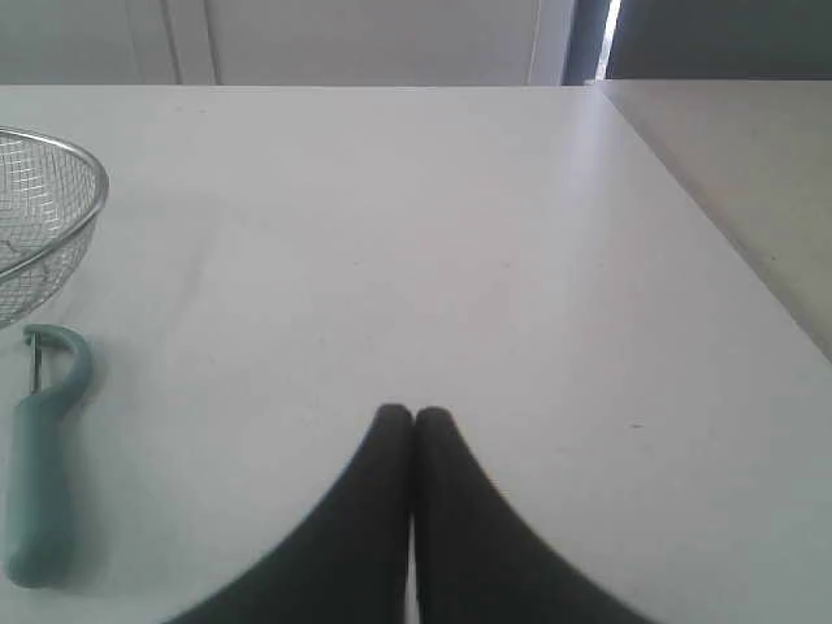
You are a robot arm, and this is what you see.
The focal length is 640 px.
(1) Could you work out how far sideways the hand must move to line up with the teal peeler? (in cm) Roughly is fine. Return JSON. Count right as positive.
Solution: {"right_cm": -15}
(2) How far should the end effector advance along its axis to be level with the teal peeler? (in cm) Roughly is fine. Return JSON.
Solution: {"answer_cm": 11}
